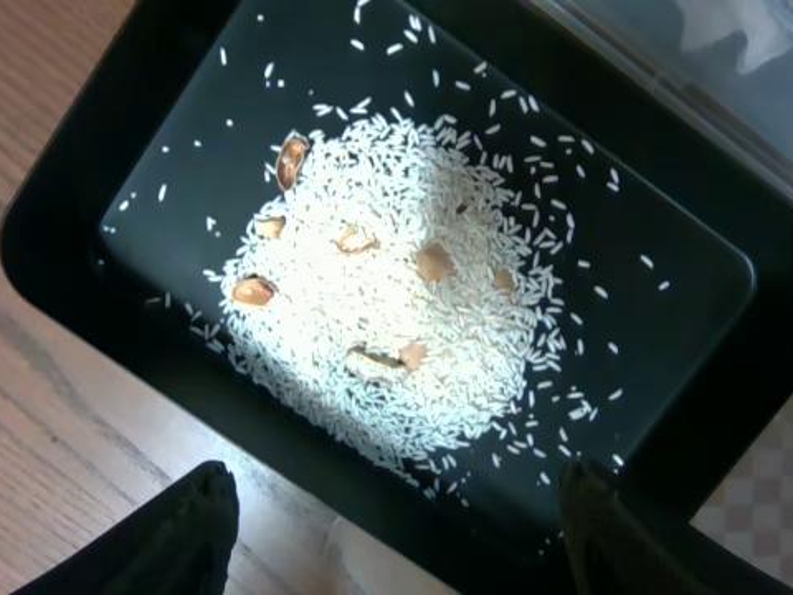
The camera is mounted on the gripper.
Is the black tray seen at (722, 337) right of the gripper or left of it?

right

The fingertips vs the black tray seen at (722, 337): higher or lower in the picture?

lower

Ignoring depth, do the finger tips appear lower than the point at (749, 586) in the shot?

no

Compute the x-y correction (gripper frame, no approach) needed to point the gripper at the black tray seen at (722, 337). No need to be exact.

right: 144 millimetres, down: 45 millimetres

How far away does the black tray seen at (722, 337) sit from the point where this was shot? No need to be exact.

233 millimetres

